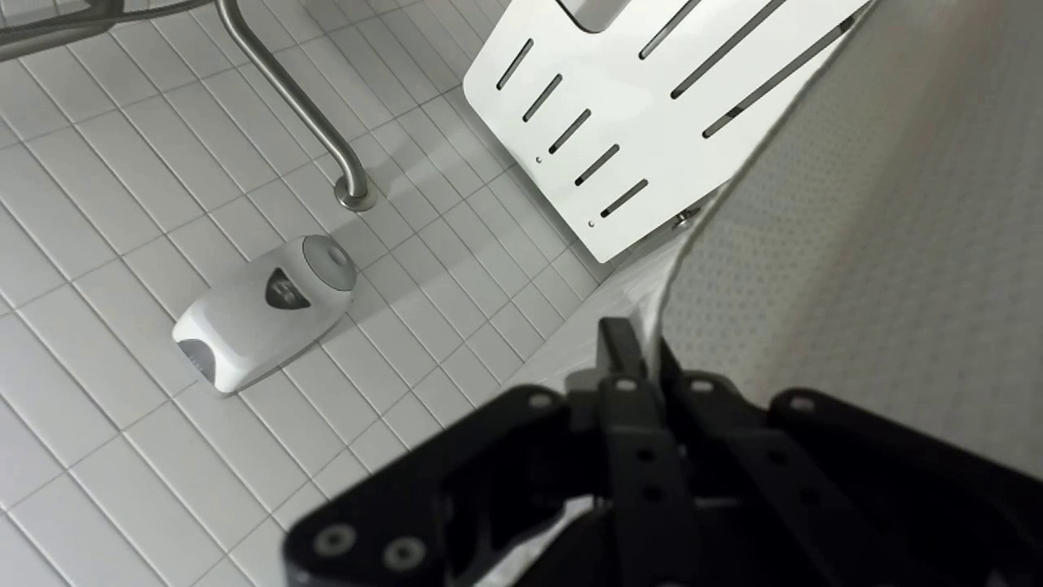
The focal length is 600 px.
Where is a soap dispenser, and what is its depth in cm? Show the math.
Location: (266, 312)
Edge pixels: (191, 363), (349, 258)
Apparent span = sqrt((349 - 191)^2 + (363 - 258)^2) = 190 px
Actual span ≈ 27.8 cm
Depth = focal length * actual span / apparent span = 600 * 27.8 / 190 = 87.8 cm
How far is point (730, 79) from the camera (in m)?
0.989
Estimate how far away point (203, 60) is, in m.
1.103
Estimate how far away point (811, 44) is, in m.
0.892
